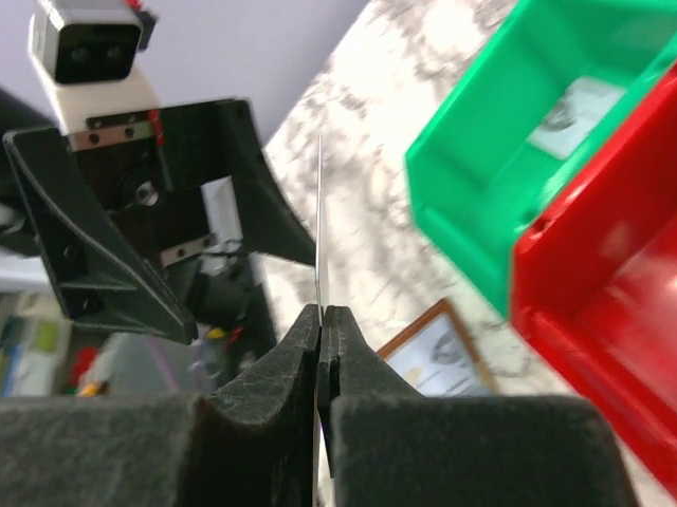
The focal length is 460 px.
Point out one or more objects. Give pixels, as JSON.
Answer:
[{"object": "thin credit card", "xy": [321, 222]}]

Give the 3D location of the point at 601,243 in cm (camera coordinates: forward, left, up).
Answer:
(23.5, -13.8, 0.5)

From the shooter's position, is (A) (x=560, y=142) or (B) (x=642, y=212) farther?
(A) (x=560, y=142)

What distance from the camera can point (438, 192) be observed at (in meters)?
0.335

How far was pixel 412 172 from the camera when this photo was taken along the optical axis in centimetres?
31.8

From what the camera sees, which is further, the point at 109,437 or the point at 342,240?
the point at 342,240

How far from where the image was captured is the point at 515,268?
232 mm

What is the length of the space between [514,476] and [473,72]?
30.6 centimetres

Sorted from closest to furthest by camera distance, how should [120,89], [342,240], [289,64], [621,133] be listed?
[621,133]
[120,89]
[342,240]
[289,64]

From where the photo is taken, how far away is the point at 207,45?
0.640m

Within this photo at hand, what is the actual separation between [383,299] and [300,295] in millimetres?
129

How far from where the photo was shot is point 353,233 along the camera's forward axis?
0.465 m

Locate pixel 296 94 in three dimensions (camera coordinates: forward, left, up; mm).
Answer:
(717, 65, 248)

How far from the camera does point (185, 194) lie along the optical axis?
29.5 cm

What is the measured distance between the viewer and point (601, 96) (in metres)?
0.300

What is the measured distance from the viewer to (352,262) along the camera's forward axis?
45.2 centimetres

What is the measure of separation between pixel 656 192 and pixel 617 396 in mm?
106

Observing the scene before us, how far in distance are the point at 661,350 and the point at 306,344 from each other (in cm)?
21.4
